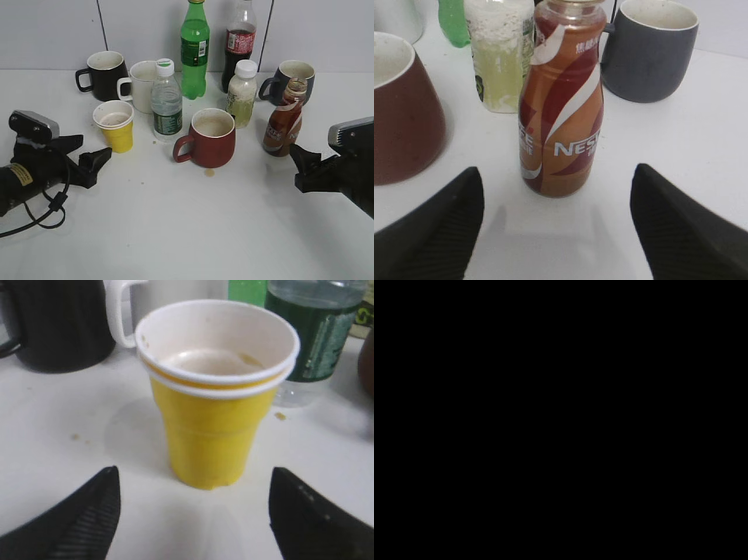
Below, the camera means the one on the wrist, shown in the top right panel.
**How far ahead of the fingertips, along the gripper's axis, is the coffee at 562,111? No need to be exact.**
0.05 meters

